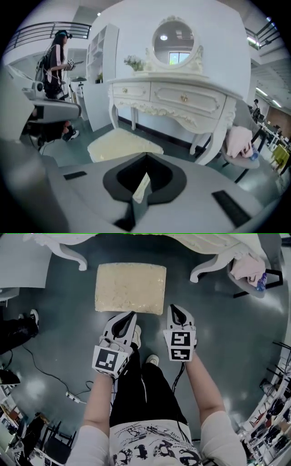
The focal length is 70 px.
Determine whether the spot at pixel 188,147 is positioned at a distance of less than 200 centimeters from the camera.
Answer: Yep.
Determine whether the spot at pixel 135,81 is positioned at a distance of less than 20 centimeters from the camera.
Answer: Nope.
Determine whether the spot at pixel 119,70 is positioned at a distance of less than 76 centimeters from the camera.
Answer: Nope.
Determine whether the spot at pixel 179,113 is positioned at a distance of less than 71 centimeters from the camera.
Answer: Yep.
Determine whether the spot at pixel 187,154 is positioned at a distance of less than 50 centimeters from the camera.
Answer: Nope.
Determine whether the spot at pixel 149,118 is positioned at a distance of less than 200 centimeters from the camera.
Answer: Yep.
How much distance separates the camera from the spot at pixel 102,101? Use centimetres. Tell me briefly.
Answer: Somewhere near 109.1 centimeters.
